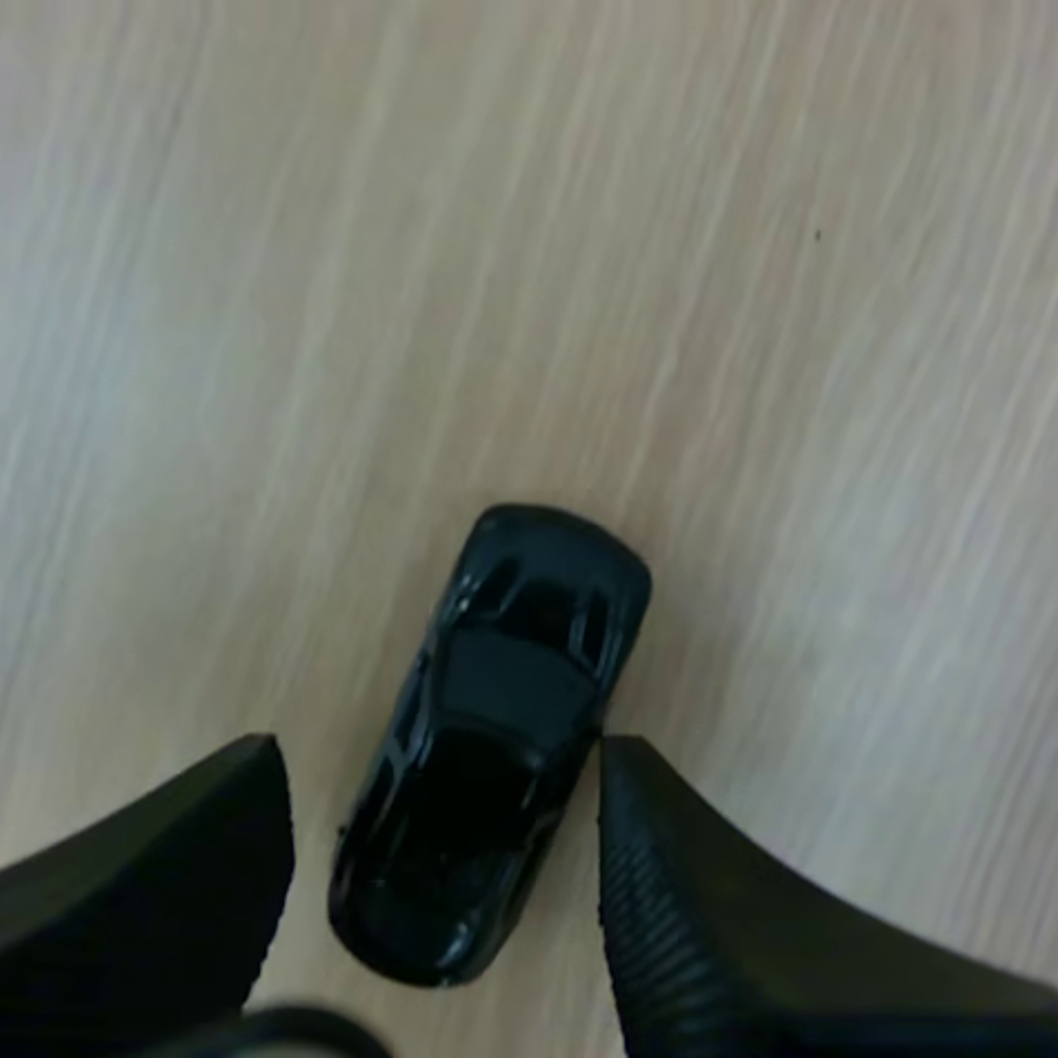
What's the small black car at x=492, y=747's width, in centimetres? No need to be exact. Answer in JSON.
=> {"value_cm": 3}
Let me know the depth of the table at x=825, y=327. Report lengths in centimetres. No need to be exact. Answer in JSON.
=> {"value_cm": 13}
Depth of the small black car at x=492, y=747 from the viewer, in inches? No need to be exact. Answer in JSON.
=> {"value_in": 5}
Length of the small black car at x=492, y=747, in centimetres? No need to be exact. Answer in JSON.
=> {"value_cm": 7}
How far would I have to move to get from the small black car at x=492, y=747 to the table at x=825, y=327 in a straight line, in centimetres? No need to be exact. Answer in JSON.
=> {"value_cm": 8}
